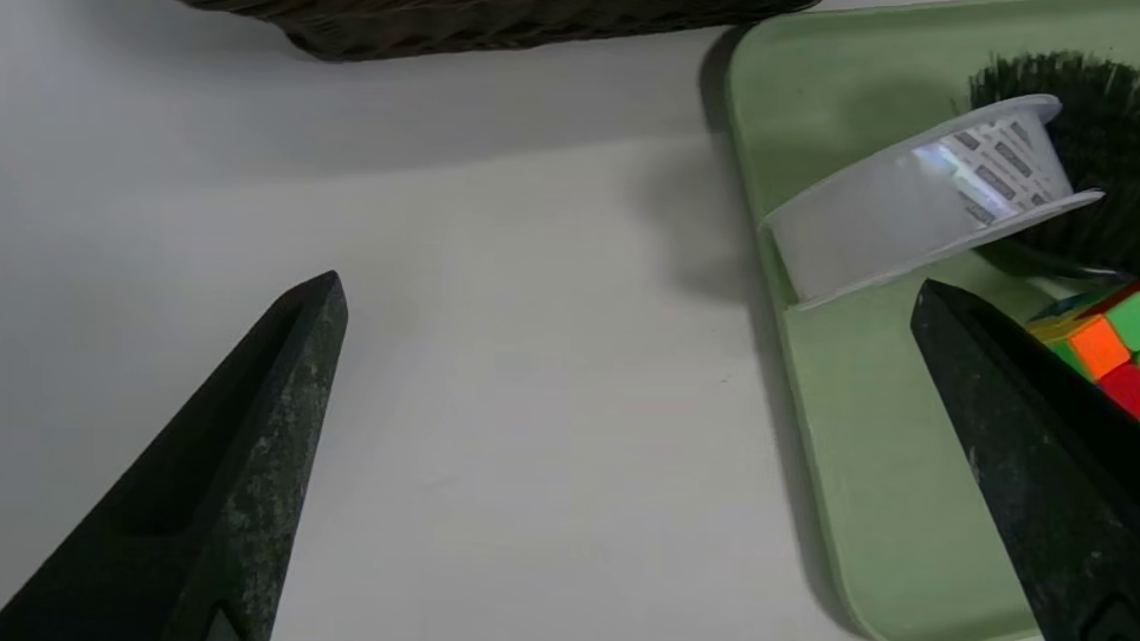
The physical width of the spool at (927, 208) comes out to 3.7 cm.
Seen from the camera, the spool at (927, 208) lies at a depth of 22.7 cm.
